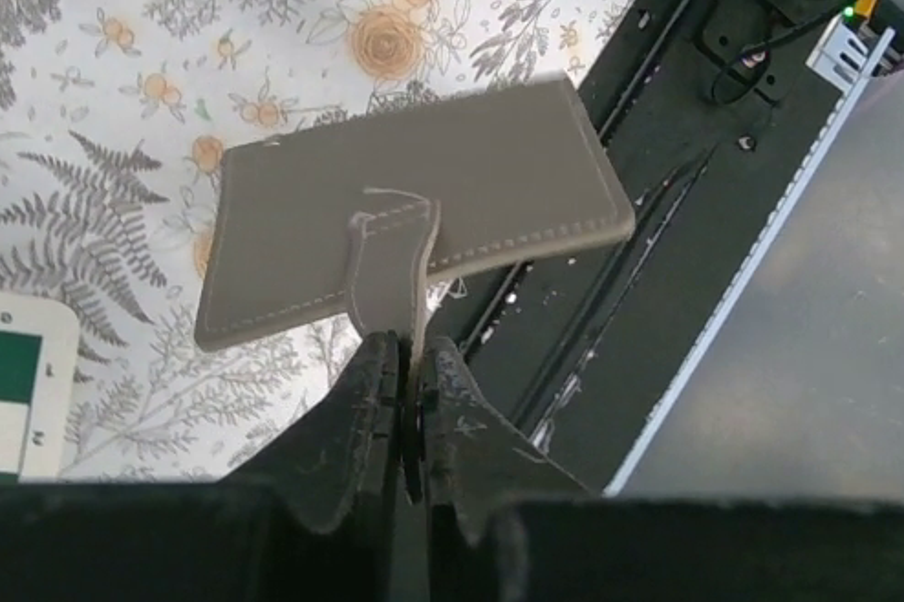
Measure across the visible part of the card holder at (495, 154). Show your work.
Actual span ≈ 9.9 cm
Opposite edges: (210, 252), (601, 147)
Span in pixels = √((601 − 210)² + (252 − 147)²) = 405 px
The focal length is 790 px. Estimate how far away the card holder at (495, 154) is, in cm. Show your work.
Depth = focal length × actual span / span in pixels = 790 × 9.9 / 405 = 19.3 cm
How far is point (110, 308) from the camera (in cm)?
42.1
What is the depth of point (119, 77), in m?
0.415
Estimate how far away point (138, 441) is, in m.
0.428
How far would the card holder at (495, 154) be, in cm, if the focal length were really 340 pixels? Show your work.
Depth = focal length × actual span / span in pixels = 340 × 9.9 / 405 = 8.3 cm
